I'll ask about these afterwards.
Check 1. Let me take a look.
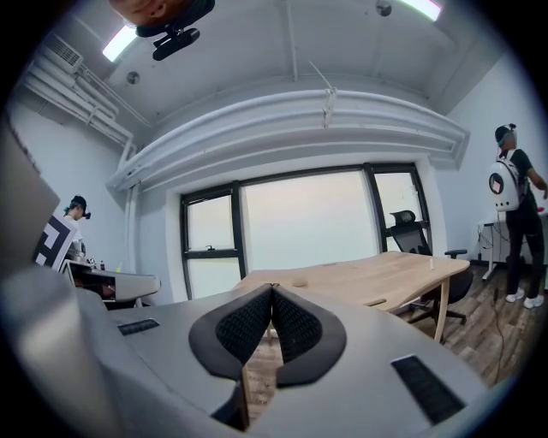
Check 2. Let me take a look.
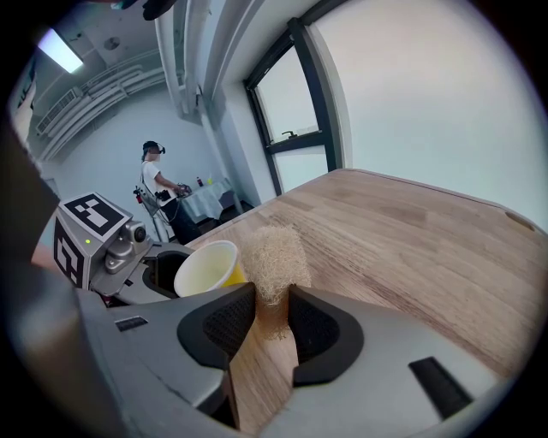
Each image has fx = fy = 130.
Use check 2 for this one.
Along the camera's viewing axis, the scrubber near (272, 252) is 0.4 feet out.
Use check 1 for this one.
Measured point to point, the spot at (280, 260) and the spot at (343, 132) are 5.2 feet apart.
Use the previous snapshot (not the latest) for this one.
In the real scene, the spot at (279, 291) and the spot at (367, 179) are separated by 5.8 feet, point to point.
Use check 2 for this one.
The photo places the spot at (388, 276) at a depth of 0.4 feet.
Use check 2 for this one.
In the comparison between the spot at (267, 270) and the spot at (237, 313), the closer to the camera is the spot at (237, 313).
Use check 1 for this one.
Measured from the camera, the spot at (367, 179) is 4.4 feet away.
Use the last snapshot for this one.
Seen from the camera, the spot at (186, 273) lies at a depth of 0.4 feet.
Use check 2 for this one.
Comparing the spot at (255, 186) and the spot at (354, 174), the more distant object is the spot at (255, 186).
